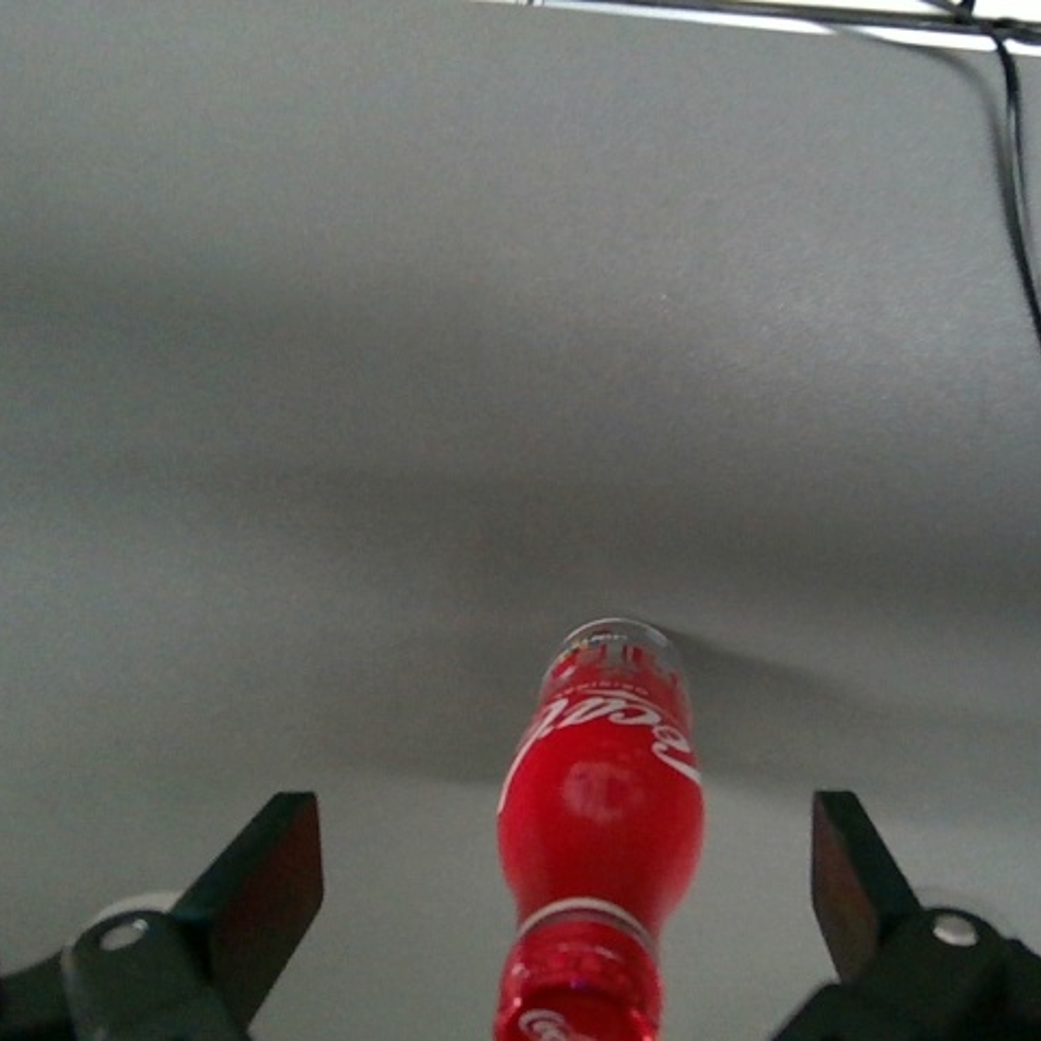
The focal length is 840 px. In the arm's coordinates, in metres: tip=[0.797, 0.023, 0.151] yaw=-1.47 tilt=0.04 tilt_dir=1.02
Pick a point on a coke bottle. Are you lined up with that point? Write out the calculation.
Coke bottle: pixel (603, 792)
Going straight down, the gripper lands at: (575, 723)
Error right in the picture ≈ 0.007 m
Error up in the picture ≈ -0.008 m
Picture right, in the arm's axes = (cos(yaw), sin(yaw)) = (cos(-1.47), sin(-1.47)) = (0.101, -0.995)
Picture up, in the arm's axes = (-sin(yaw), cos(yaw)) = (0.995, 0.101)
Move = error right * picture right + error up * picture up = 0.007 * (0.101, -0.995) + (-0.008) * (0.995, 0.101) = (-0.007, -0.008) m
New position = tip + move = (0.797, 0.023) + (-0.007, -0.008) = (0.790, 0.015) m
Distance to move = sqrt((-0.007)^2 + (-0.008)^2) = 0.011 m
Lined up (within 0.02 m)? 0.011 < 0.02, so yes
